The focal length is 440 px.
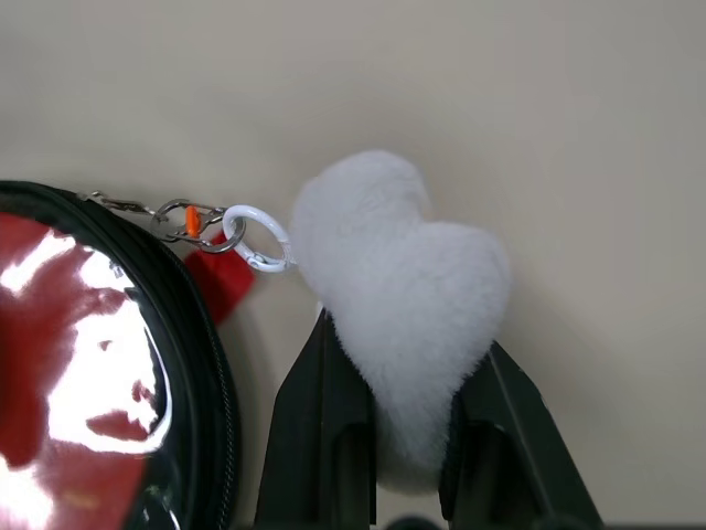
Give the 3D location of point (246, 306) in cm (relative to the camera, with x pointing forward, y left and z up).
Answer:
(15.5, 3.6, -1.4)

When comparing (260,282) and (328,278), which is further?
(260,282)

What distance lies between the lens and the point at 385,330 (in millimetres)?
63

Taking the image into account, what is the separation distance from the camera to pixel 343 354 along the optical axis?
6.7cm

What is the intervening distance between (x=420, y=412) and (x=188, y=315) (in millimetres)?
101

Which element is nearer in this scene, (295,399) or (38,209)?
(295,399)

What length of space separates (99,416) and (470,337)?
0.129 m

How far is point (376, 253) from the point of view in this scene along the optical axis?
0.069 m

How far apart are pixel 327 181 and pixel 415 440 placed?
4.7 centimetres

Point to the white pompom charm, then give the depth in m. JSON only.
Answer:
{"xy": [410, 299], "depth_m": 0.063}

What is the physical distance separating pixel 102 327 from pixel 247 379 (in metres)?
0.051

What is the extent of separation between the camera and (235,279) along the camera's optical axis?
0.510 feet

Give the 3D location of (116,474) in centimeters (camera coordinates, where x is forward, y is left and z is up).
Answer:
(13.5, 7.3, -6.5)

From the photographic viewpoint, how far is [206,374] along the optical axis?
0.137 m

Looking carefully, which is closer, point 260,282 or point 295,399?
point 295,399

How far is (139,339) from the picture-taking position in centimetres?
13.8

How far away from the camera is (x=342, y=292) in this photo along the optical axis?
7.1 centimetres

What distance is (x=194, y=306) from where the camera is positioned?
0.144 m
